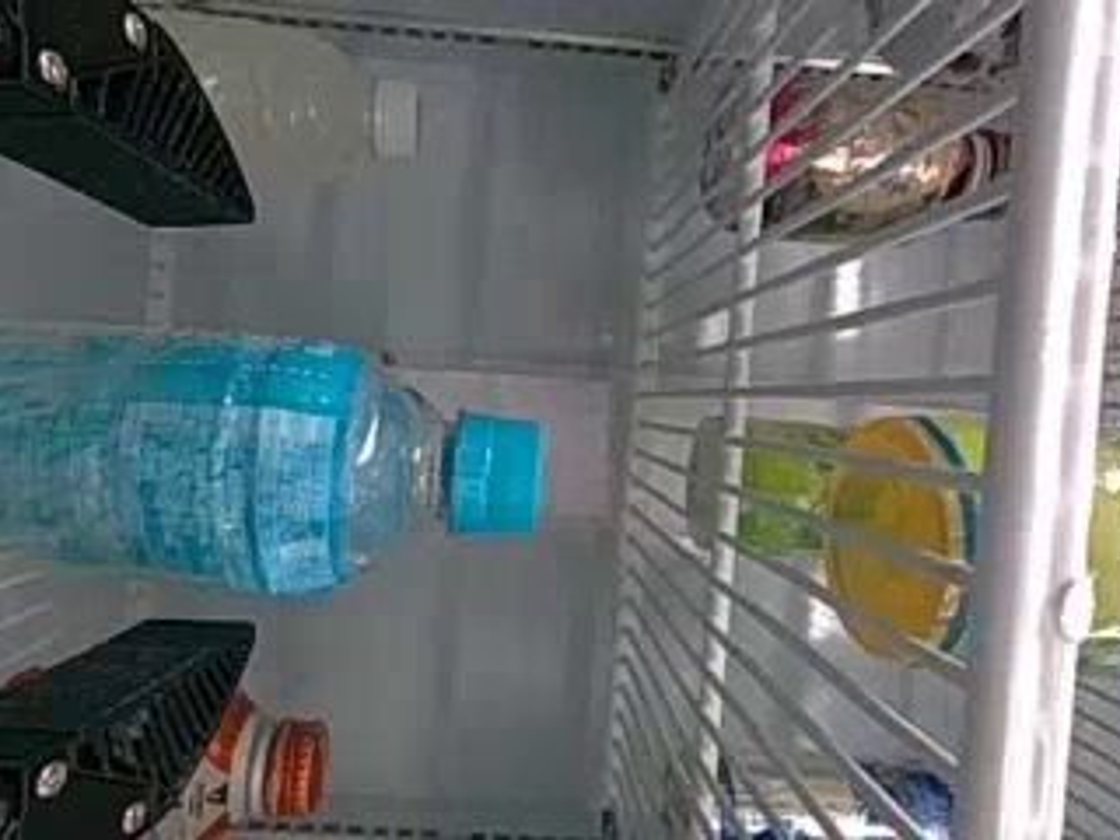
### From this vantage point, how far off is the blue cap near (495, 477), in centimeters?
18.5 centimeters or so.

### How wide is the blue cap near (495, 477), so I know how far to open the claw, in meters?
I'd estimate 0.024 meters.

